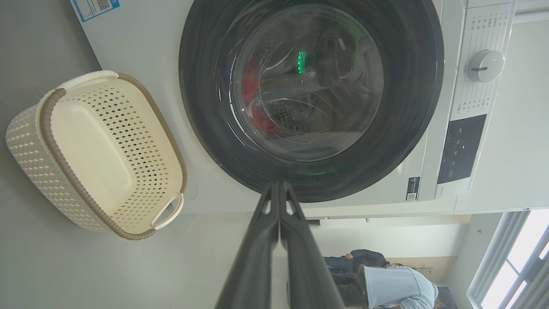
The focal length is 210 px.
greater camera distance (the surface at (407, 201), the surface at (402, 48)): the surface at (407, 201)
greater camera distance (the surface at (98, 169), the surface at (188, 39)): the surface at (98, 169)
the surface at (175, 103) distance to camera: 0.43 m
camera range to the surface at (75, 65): 0.38 m
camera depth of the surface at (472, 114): 0.37 m
